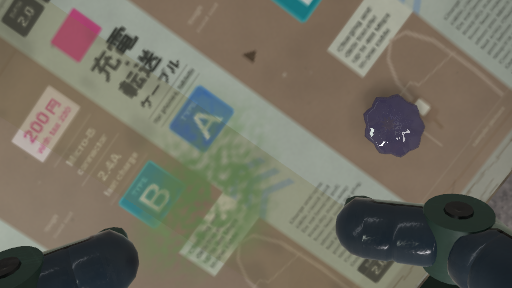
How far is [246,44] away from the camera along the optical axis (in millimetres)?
175

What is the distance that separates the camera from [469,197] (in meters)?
0.075

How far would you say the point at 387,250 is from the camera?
74 millimetres

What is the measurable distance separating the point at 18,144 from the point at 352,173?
133 mm

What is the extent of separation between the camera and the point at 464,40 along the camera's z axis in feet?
0.582

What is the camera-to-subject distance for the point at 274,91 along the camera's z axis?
178mm

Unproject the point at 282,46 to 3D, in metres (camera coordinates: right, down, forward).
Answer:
(0.010, -0.038, 0.176)

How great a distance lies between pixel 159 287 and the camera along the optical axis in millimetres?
188

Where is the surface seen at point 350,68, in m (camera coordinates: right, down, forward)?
(0.037, -0.030, 0.178)

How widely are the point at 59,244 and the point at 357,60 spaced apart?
141 millimetres

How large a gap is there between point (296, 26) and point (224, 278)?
0.106 meters

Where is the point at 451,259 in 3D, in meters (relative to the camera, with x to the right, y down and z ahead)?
(0.029, 0.017, 0.068)

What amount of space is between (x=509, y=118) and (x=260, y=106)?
0.330 ft

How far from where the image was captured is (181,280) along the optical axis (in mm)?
188

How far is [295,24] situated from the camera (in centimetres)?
17.4

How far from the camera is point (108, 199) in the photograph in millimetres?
182

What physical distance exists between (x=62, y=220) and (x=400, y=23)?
155mm

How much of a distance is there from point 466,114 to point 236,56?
0.312 ft
